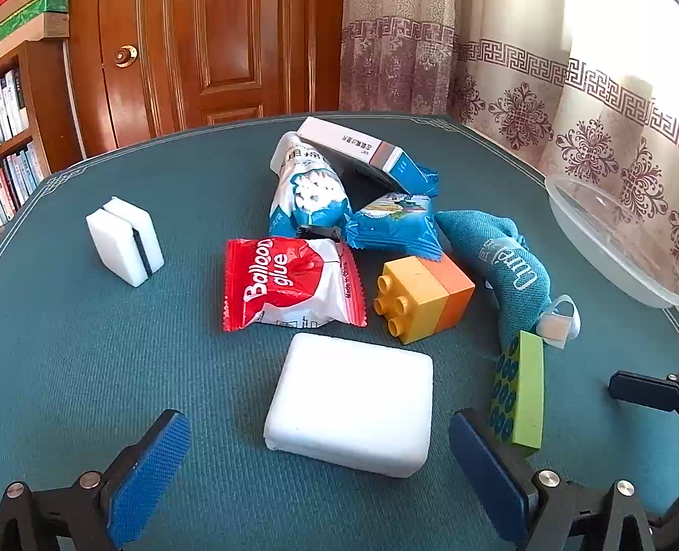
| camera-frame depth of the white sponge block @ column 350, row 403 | 10cm |
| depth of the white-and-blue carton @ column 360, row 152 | 22cm |
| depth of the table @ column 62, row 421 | 10cm |
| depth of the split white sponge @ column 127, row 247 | 16cm |
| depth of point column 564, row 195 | 32cm |
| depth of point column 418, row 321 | 15cm |
